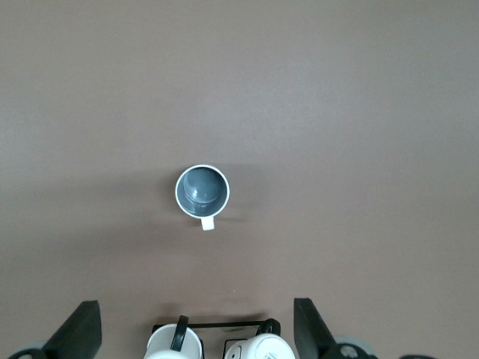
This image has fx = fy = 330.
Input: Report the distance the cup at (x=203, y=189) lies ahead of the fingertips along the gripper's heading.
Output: 437 mm
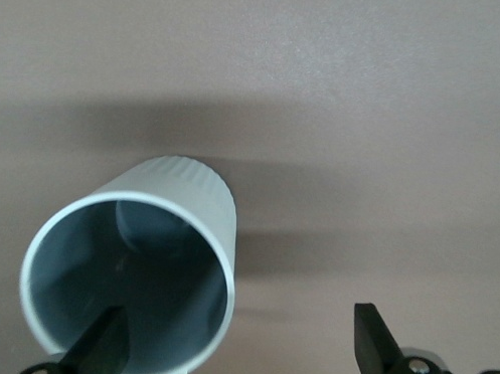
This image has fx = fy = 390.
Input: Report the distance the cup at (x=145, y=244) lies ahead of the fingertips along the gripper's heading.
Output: 80 mm
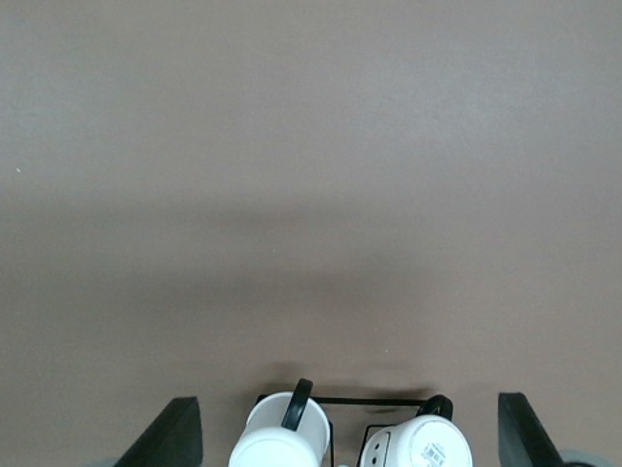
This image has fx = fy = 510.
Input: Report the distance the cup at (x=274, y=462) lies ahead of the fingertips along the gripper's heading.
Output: 302 mm
